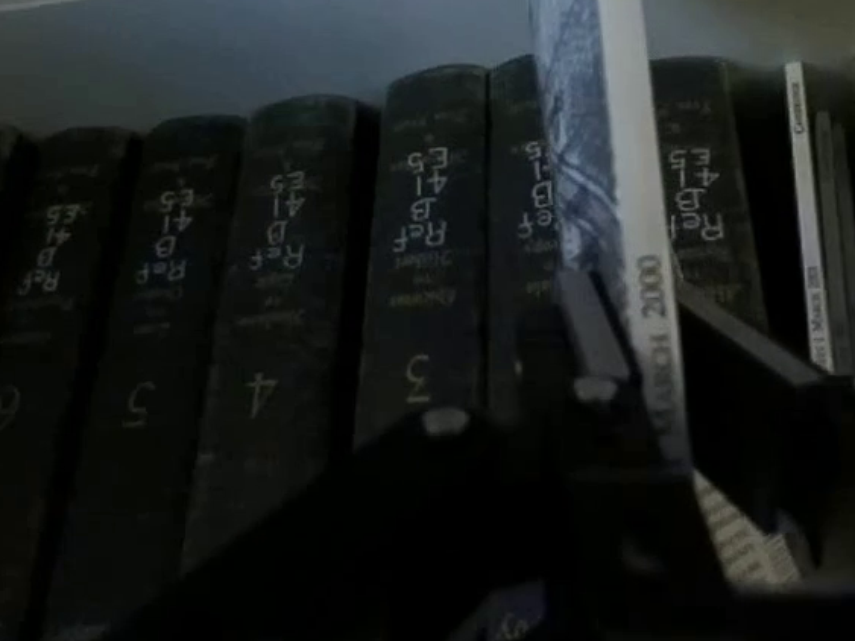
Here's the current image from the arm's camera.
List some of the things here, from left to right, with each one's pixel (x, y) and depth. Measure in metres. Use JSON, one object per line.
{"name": "black hardcover book", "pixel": [283, 344], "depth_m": 0.367}
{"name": "black hardcover book", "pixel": [424, 347], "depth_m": 0.346}
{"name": "black hardcover book", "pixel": [705, 192], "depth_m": 0.358}

